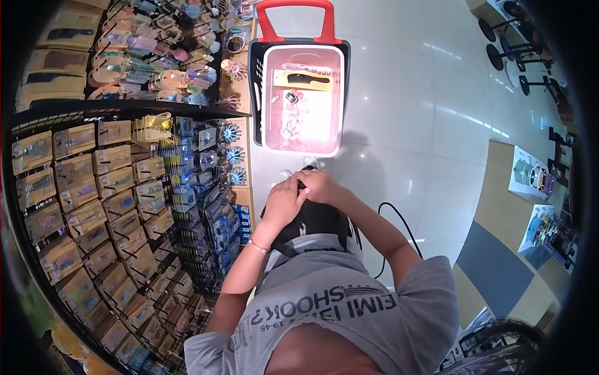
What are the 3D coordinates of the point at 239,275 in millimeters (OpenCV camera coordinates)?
(-114, 190, 375)

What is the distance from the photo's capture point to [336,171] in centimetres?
130.9

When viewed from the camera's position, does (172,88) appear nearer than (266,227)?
No

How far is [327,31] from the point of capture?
473 millimetres

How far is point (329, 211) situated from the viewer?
1.822 ft

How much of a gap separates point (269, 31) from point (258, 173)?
100.5 cm

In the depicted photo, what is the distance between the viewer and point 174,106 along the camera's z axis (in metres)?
0.62

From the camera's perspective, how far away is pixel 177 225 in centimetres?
82.0

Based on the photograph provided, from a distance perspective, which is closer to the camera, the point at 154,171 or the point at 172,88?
the point at 172,88

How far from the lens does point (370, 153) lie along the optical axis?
3.851 ft

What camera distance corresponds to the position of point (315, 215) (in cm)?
56.3

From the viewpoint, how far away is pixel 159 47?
1.545 ft

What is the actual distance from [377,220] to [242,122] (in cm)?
113.1

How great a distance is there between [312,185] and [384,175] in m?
0.94

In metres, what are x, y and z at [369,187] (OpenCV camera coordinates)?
(0.535, -0.004, 1.234)

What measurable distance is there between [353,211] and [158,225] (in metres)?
0.73

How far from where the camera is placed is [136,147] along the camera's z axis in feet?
1.80

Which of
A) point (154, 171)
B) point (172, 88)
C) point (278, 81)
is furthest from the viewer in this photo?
point (278, 81)

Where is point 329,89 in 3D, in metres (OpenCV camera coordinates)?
(0.179, -0.459, 0.799)

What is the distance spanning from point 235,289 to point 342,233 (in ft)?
0.95

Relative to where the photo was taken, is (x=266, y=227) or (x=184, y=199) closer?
(x=266, y=227)

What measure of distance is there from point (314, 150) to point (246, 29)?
976 millimetres

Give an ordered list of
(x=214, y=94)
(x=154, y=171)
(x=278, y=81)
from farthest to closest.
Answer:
(x=214, y=94)
(x=278, y=81)
(x=154, y=171)
